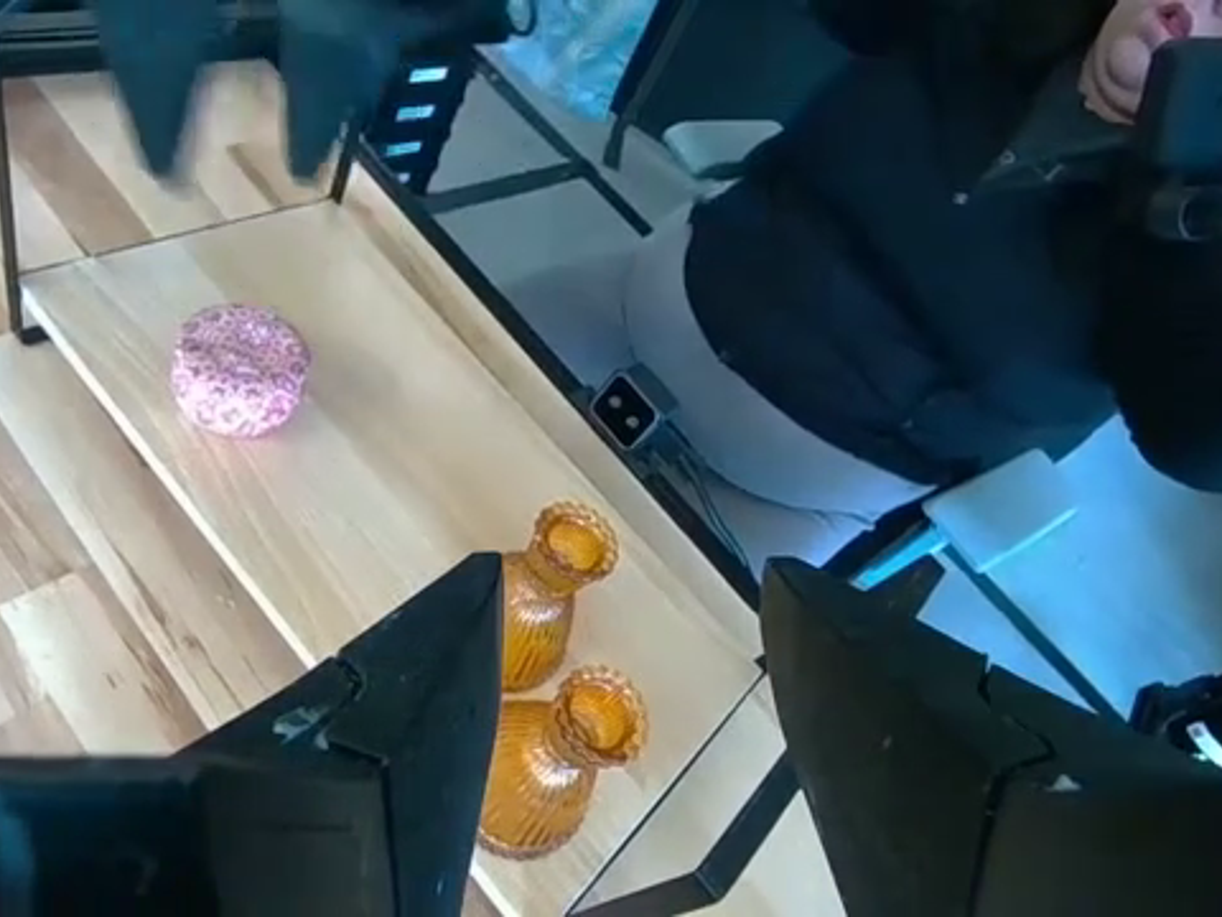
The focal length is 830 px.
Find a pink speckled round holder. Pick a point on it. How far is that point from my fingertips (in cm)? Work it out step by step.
Where the fingertips would meet: pixel (645, 610), depth ≈ 11.0 cm
Pink speckled round holder: pixel (240, 370), depth ≈ 39.2 cm
Forward = object depth - fingertip depth = 39.2 - 11.0 = 28.2 cm
Right of the fingertips ≈ -16.6 cm
Down from the fingertips ≈ -6.5 cm
Distance = √(forward² + right² + down²) = √(28.2² + (-16.6)² + (-6.5)²) = 33.4 cm
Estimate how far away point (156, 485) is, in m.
0.433
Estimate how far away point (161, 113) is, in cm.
23.7
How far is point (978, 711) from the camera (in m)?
0.066
